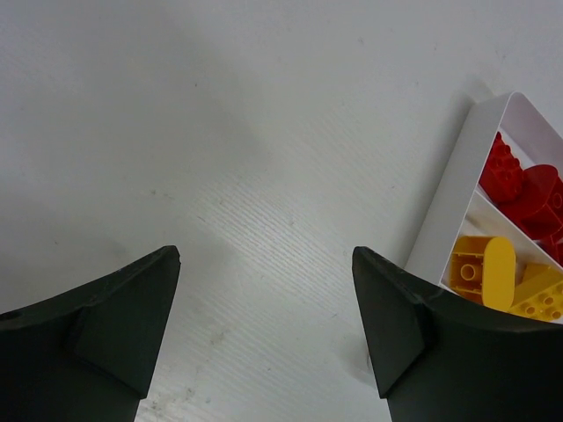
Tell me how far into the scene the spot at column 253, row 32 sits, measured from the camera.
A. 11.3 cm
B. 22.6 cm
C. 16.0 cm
B
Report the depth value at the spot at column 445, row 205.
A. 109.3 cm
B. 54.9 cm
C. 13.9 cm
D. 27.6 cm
D
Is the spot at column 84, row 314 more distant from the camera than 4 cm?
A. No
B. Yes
B
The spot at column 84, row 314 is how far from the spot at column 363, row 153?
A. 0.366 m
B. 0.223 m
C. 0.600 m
B
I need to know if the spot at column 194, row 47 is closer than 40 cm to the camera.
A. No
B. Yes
B
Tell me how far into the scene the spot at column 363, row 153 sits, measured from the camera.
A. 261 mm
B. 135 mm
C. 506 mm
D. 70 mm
A
